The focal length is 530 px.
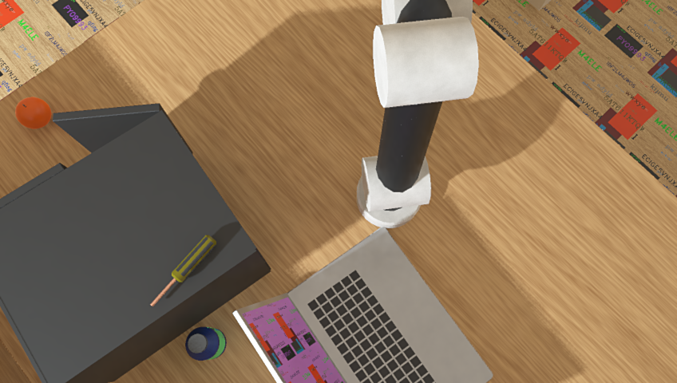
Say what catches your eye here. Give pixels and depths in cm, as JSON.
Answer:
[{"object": "laptop", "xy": [362, 325], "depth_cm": 98.6}, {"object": "bottle", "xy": [205, 343], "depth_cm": 87.3}, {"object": "screwdriver", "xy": [190, 262], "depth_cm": 77.0}]

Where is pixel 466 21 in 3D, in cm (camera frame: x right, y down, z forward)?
(15.0, -19.9, 62.6)

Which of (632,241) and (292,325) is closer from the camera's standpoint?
(292,325)

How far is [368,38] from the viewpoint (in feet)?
3.826

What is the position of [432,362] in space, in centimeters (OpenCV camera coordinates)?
(17.1, 31.2, 97.2)

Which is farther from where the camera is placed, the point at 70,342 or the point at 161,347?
the point at 161,347

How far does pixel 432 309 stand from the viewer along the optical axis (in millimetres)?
998

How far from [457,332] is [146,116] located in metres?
0.667

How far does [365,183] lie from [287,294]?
0.830ft

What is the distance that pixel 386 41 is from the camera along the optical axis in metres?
0.609

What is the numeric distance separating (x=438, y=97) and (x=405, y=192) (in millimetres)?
300

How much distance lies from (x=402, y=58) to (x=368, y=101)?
20.47 inches

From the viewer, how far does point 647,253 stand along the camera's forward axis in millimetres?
1051

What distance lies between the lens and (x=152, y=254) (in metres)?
0.793

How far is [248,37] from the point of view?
3.805ft

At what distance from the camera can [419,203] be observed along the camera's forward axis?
946 mm

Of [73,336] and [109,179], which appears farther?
[109,179]

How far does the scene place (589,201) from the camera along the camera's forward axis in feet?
3.533
